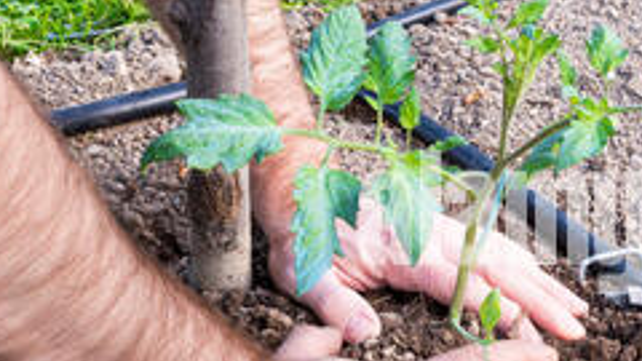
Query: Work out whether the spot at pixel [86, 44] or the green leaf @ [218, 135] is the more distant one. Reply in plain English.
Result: The spot at pixel [86, 44].
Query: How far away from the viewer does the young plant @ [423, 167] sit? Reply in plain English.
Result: That's 989 mm.
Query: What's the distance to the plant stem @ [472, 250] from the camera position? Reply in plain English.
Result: Roughly 1118 mm.
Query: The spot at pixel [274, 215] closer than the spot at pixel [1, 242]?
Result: No.
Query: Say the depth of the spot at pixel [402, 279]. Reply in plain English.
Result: Maybe 1239 mm.
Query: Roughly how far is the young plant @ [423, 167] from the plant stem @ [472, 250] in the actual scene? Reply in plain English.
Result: Around 138 mm.
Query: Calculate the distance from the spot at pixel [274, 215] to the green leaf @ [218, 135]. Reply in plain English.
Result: Looks like 272 mm.
